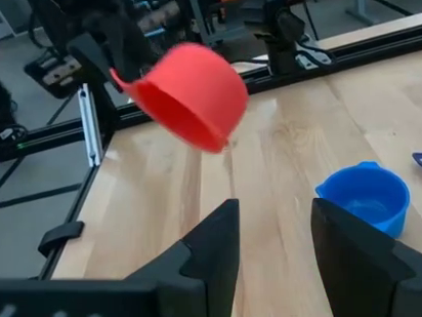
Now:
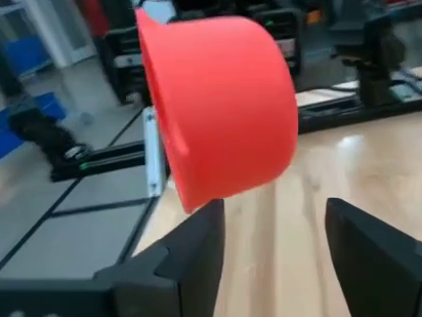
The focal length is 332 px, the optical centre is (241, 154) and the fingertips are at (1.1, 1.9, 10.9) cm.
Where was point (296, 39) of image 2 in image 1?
[214, 17]
